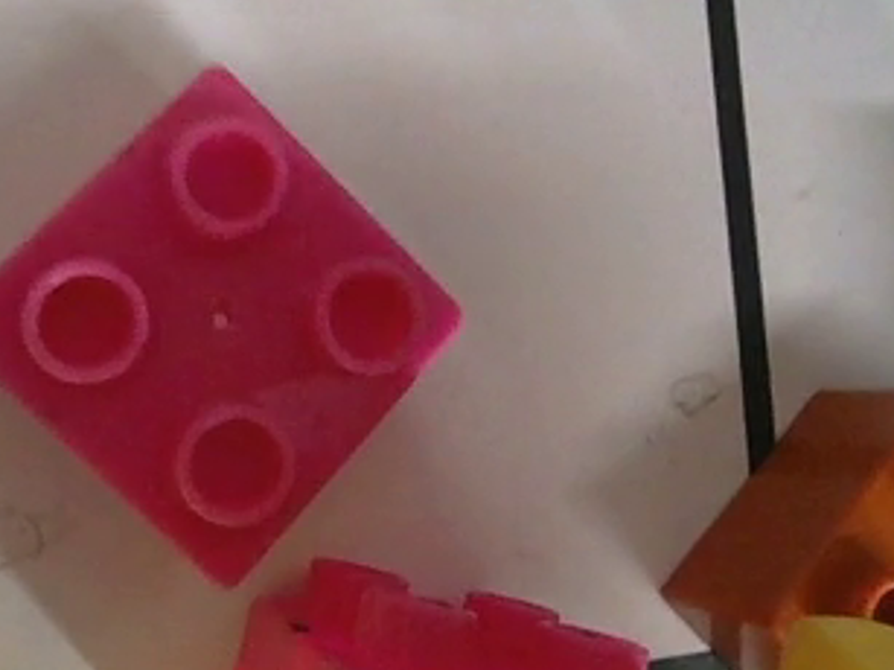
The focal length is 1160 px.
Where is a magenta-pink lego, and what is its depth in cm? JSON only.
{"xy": [214, 321], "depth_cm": 9.3}
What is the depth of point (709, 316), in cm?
13.1
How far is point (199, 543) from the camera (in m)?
0.092
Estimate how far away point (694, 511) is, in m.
0.128
